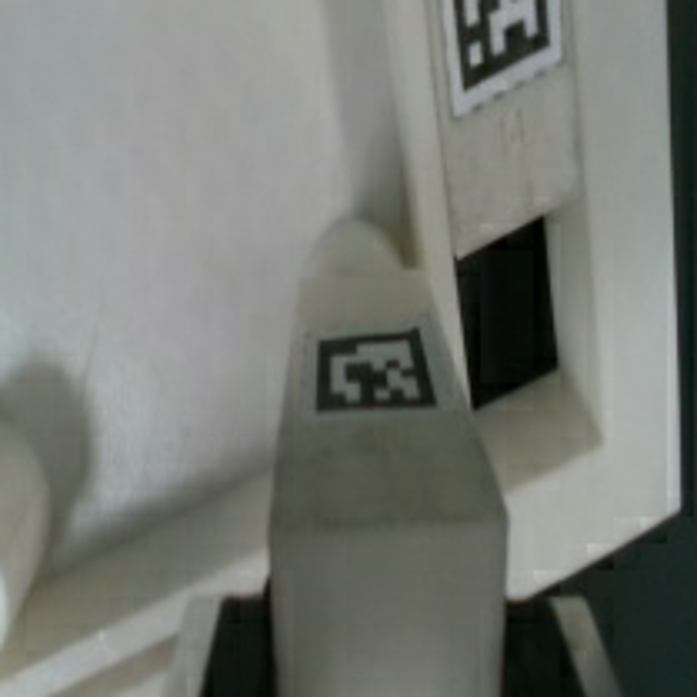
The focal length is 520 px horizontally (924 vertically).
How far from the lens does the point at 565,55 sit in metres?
0.119

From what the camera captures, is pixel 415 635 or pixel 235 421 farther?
pixel 235 421

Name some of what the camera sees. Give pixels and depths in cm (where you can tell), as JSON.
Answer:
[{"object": "leg", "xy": [381, 435]}, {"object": "round boss", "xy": [1, 518], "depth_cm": 14.8}]

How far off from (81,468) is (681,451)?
0.634ft

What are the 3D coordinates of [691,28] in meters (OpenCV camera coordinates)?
(0.096, -0.050, 0.147)

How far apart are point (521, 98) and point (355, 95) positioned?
1.77 inches

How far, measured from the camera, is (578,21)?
0.118m

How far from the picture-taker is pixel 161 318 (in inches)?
6.08

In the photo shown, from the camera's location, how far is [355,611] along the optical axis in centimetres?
6.6

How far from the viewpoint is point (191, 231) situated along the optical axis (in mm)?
150

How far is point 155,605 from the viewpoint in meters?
0.147

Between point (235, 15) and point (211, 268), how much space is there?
1.57 inches

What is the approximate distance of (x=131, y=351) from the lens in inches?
6.14

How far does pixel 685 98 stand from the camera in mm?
151

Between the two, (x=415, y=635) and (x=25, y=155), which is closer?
(x=415, y=635)

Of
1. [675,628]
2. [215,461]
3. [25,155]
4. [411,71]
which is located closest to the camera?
[411,71]

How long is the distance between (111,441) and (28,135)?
54 millimetres

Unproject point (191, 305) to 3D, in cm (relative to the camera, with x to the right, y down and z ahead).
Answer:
(-4.6, -0.7, 15.4)
